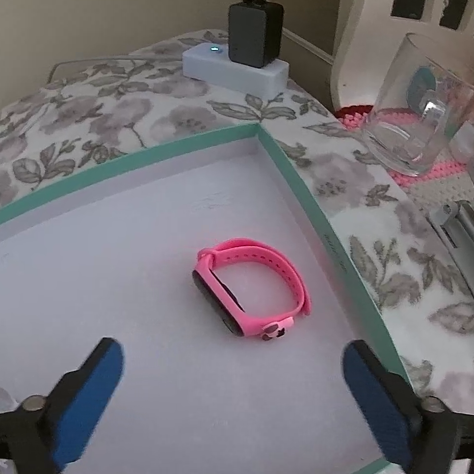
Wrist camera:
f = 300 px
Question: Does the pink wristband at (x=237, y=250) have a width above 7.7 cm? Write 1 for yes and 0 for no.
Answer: 0

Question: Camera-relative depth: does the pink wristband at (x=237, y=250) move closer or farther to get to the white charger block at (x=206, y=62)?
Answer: farther

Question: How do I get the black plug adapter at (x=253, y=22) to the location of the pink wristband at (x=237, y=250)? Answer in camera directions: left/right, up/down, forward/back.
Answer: left by 1.7 cm, down by 21.0 cm and back by 4.0 cm

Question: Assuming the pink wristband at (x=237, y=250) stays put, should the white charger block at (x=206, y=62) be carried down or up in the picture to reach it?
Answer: down

